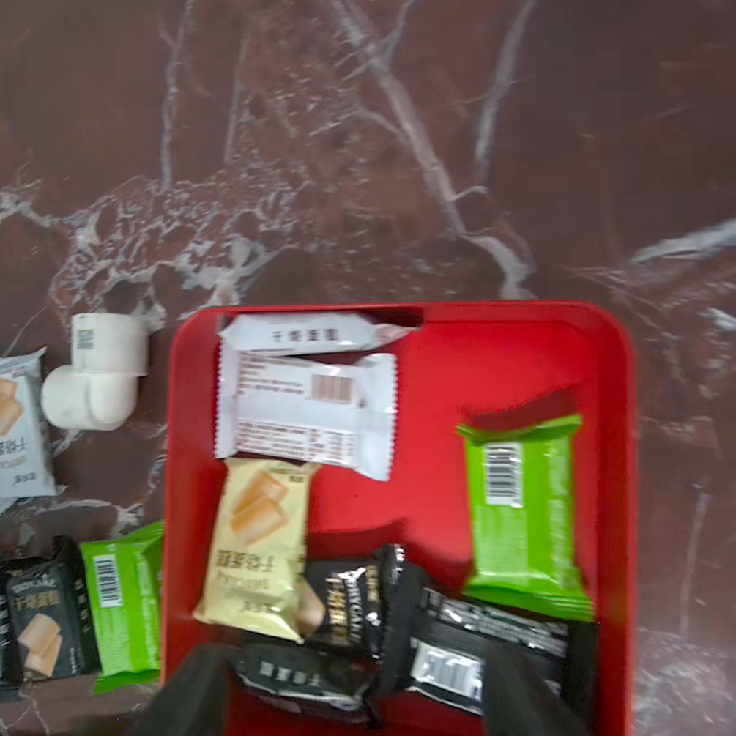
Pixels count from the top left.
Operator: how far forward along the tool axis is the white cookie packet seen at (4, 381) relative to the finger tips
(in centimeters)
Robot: That'd be 20.0 centimeters.
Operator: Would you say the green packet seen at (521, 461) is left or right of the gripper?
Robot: Right, as far as I can tell.
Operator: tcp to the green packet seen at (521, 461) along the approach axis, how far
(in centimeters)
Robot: 12.0 centimeters more.
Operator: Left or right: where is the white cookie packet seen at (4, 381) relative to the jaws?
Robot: For the white cookie packet seen at (4, 381), it's left.
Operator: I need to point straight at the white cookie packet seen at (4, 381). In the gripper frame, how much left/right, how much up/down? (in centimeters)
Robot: The sideways and vertical offset from the gripper's axis to the white cookie packet seen at (4, 381) is 20.8 centimeters left and 4.0 centimeters down.
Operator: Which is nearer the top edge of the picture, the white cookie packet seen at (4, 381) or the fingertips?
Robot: The white cookie packet seen at (4, 381) is closer to the top edge than the fingertips.
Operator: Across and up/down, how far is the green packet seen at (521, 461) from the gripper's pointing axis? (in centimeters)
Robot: The sideways and vertical offset from the gripper's axis to the green packet seen at (521, 461) is 7.4 centimeters right and 3.6 centimeters down.
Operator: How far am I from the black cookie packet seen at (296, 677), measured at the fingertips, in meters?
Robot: That's about 0.144 meters.
